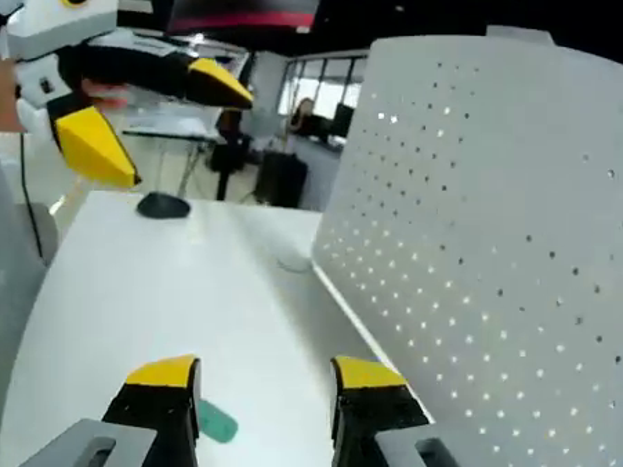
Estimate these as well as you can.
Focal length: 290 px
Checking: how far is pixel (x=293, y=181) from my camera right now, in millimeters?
2694 millimeters
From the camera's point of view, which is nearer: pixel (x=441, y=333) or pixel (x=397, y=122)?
Pixel (x=441, y=333)
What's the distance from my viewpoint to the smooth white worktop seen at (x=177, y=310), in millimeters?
291 millimeters
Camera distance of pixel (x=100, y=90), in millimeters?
164 millimeters
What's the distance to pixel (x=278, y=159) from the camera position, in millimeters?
2710 millimeters
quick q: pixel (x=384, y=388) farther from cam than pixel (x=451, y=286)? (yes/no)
No
